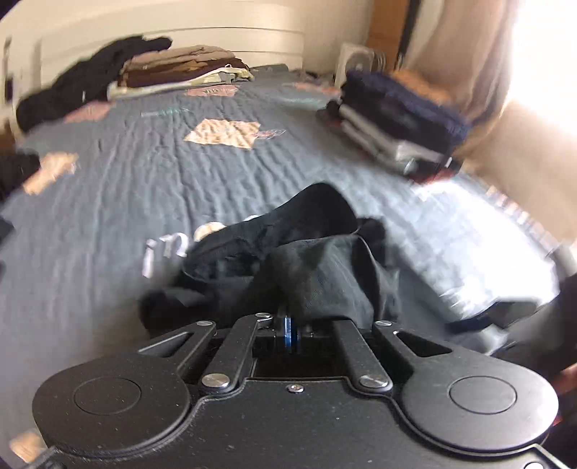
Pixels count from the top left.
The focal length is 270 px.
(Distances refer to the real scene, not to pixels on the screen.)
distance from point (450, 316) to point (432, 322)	3.4 centimetres
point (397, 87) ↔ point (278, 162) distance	47.5 centimetres
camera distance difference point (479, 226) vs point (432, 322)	19.2 centimetres
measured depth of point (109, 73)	78.0 centimetres
